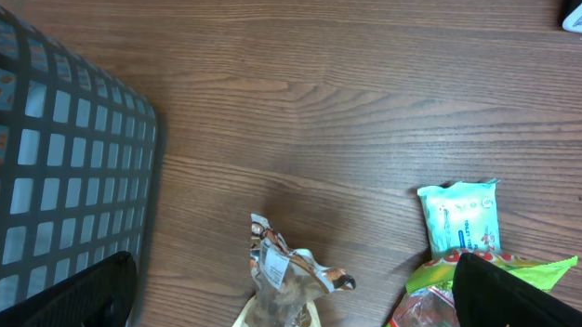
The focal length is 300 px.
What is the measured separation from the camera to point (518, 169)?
1.142ft

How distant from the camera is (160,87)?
0.44 metres

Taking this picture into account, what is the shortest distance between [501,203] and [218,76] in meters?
0.39

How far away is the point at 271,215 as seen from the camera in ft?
1.30

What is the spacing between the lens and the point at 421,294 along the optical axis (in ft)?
1.09

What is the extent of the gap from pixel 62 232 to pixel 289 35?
0.34 m

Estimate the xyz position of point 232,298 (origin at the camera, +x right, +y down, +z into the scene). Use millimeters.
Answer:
(-78, 180, 401)

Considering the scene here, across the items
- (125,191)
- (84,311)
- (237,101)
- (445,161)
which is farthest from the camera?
(237,101)

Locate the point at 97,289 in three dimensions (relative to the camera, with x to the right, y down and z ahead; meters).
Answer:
(-0.046, 0.030, 0.071)

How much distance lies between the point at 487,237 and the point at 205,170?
0.35 meters

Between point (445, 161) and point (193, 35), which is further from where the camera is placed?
point (193, 35)

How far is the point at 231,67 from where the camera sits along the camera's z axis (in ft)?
1.37

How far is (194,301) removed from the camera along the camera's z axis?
41.0 centimetres

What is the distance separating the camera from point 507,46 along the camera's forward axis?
0.36 meters

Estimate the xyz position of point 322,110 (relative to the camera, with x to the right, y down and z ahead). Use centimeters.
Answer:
(4.0, -6.9, 39.3)

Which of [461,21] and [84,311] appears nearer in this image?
[84,311]

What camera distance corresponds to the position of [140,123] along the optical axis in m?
0.35

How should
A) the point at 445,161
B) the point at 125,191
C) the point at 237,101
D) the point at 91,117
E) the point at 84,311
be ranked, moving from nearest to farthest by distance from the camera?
the point at 84,311, the point at 91,117, the point at 125,191, the point at 445,161, the point at 237,101

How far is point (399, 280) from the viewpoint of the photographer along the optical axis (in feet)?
1.20

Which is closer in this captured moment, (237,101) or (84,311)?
(84,311)

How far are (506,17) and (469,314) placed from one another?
410 mm

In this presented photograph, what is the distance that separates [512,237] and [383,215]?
0.15 metres

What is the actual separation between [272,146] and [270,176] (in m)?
0.04
